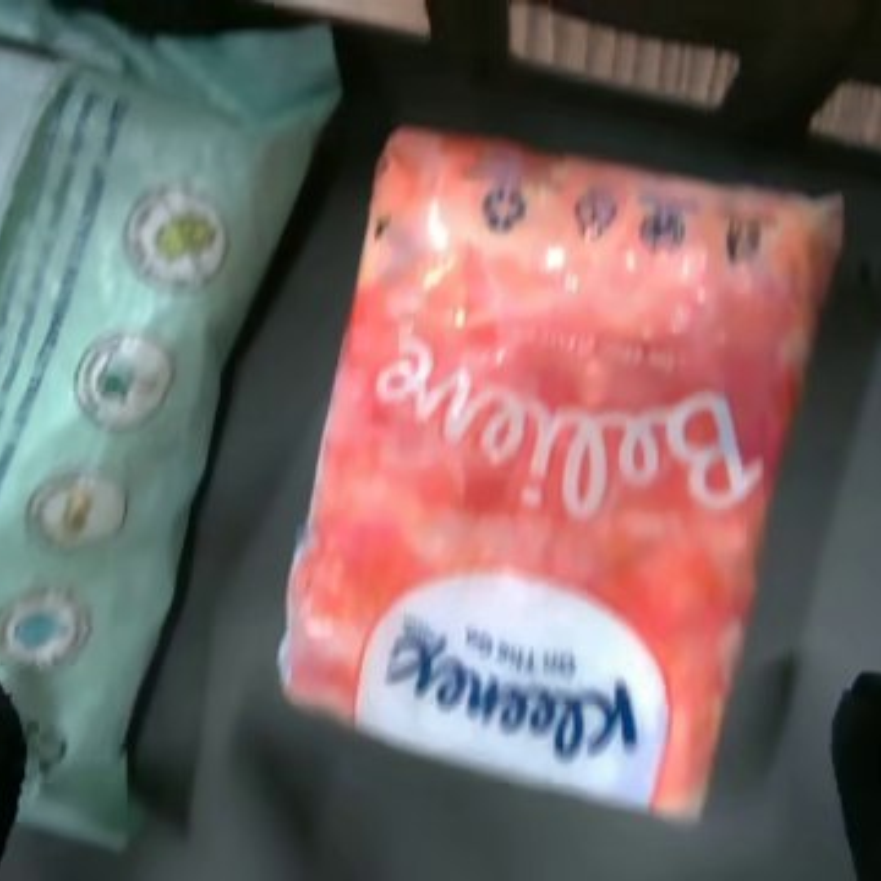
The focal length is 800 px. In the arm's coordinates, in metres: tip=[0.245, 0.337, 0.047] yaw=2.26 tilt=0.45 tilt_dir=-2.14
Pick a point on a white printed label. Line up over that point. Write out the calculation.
White printed label: pixel (510, 674)
Spot straight below the gripper: (425, 723)
Gap right in the image ≈ 0.010 m
Gap up in the image ≈ 0.007 m
Image right, in the arm's axes = (cos(yaw), sin(yaw)) = (cos(2.26), sin(2.26)) = (-0.636, 0.772)
Image up, in the arm's axes = (-sin(yaw), cos(yaw)) = (-0.772, -0.636)
Move = gap right × image right + gap up × image up = 0.010 × (-0.636, 0.772) + 0.007 × (-0.772, -0.636) = (-0.012, 0.003) m
Target = tip + move = (0.245, 0.337) + (-0.012, 0.003) = (0.233, 0.340) m
Length of the move = √((-0.012)² + 0.003²) = 0.012 m
Already lined up (within 0.02 m)? 0.012 < 0.02, so yes
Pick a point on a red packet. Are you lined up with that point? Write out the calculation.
Red packet: pixel (591, 292)
Spot straight below the gripper: (425, 723)
Gap right in the image ≈ 0.018 m
Gap up in the image ≈ 0.050 m
Image right, in the arm's axes = (cos(yaw), sin(yaw)) = (cos(2.26), sin(2.26)) = (-0.636, 0.772)
Image up, in the arm's axes = (-sin(yaw), cos(yaw)) = (-0.772, -0.636)
Move = gap right × image right + gap up × image up = 0.018 × (-0.636, 0.772) + 0.050 × (-0.772, -0.636) = (-0.050, -0.018) m
Target = tip + move = (0.245, 0.337) + (-0.050, -0.018) = (0.195, 0.319) m
Length of the move = √((-0.050)² + (-0.018)²) = 0.053 m
Lined up (within 0.02 m)? 0.053 ≥ 0.02, so no
